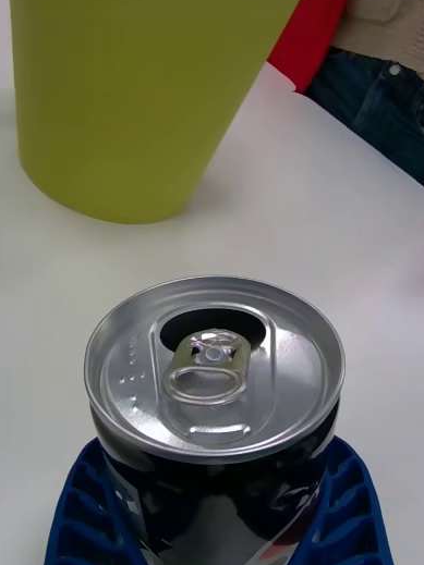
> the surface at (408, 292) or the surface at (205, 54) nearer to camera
surface at (205, 54)
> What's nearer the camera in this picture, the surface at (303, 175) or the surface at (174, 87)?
surface at (174, 87)
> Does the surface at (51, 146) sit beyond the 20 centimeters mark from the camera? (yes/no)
Yes
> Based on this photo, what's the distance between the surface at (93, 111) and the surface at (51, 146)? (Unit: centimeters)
5.1
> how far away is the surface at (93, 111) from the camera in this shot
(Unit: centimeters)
28.6
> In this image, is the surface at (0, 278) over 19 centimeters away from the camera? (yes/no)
Yes
